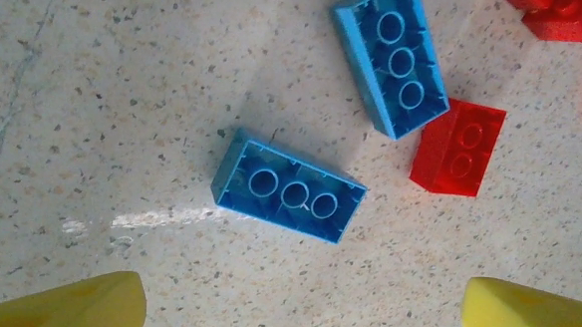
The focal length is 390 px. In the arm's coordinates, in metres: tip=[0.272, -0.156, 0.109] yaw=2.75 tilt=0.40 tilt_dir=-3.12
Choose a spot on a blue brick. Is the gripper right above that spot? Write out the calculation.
Blue brick: pixel (380, 21)
Going straight down, the gripper lands at: (233, 176)
Gap right in the image ~ 0.062 m
Gap up in the image ~ 0.064 m
Image right, in the arm's axes = (cos(yaw), sin(yaw)) = (cos(2.75), sin(2.75)) = (-0.924, 0.382)
Image up, in the arm's axes = (-sin(yaw), cos(yaw)) = (-0.382, -0.924)
Move = gap right * image right + gap up * image up = 0.062 * (-0.924, 0.382) + 0.064 * (-0.382, -0.924) = (-0.082, -0.035) m
Target = tip + move = (0.272, -0.156) + (-0.082, -0.035) = (0.190, -0.191) m
Length of the move = sqrt((-0.082)**2 + (-0.035)**2) = 0.089 m
Lined up (within 0.02 m)? 0.089 >= 0.02, so no
